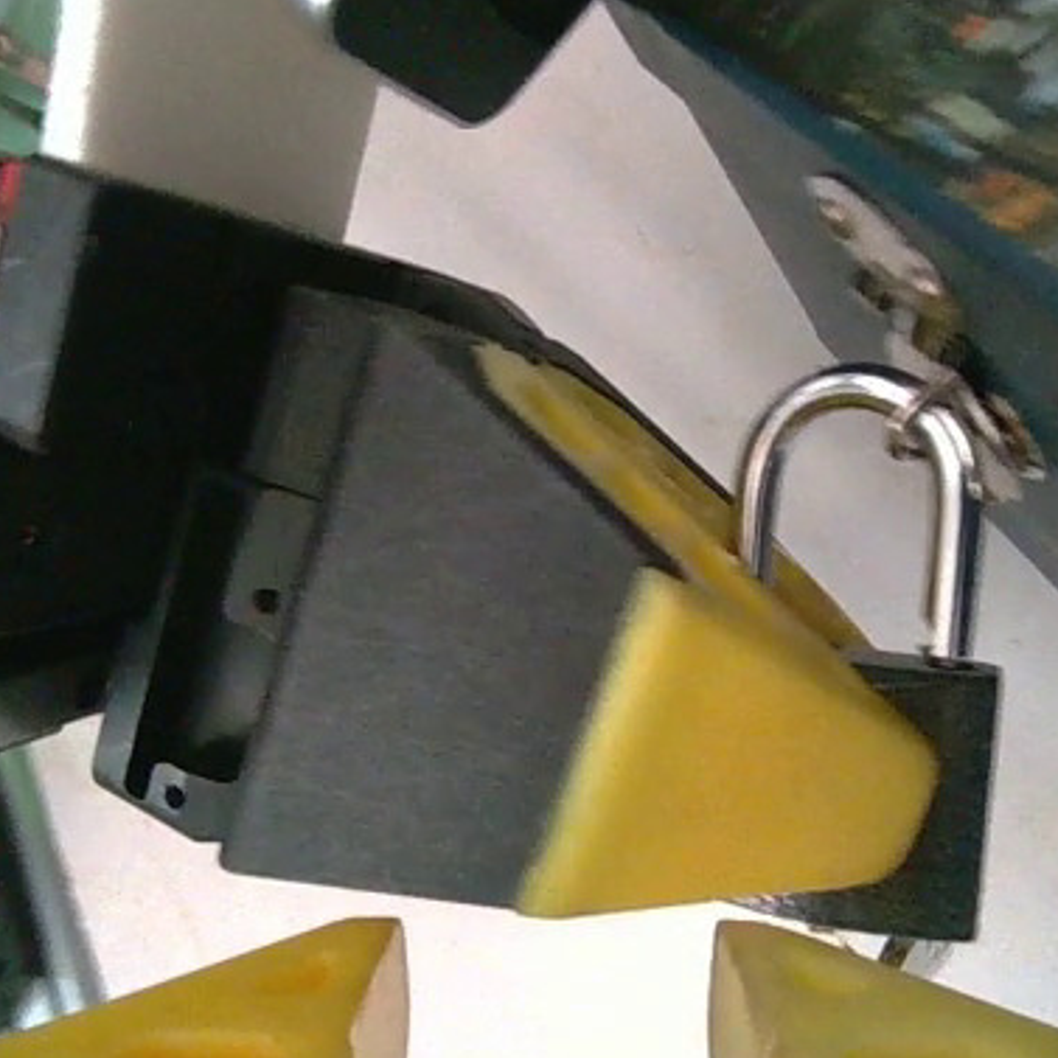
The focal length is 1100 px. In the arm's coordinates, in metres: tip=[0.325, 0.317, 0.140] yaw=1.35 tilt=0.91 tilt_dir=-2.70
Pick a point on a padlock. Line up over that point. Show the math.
Padlock: pixel (961, 826)
Spot straight below the gripper: (1002, 892)
Gap right in the image ≈ 0.023 m (measured in the arm's xy plane; from this camera angle, the point appears left of the landing spot)
Gap up in the image ≈ 0.012 m
Image right, in the arm's axes = (cos(yaw), sin(yaw)) = (cos(1.35), sin(1.35)) = (0.219, 0.976)
Image up, in the arm's axes = (-sin(yaw), cos(yaw)) = (-0.976, 0.219)
Move = gap right × image right + gap up × image up = 0.023 × (0.219, 0.976) + 0.012 × (-0.976, 0.219) = (-0.007, 0.025) m
Goal = tip + move = (0.325, 0.317) + (-0.007, 0.025) = (0.318, 0.342) m
Distance to move = √((-0.007)² + 0.025²) = 0.026 m
Lined up already (within 0.02 m)? 0.026 ≥ 0.02, so no
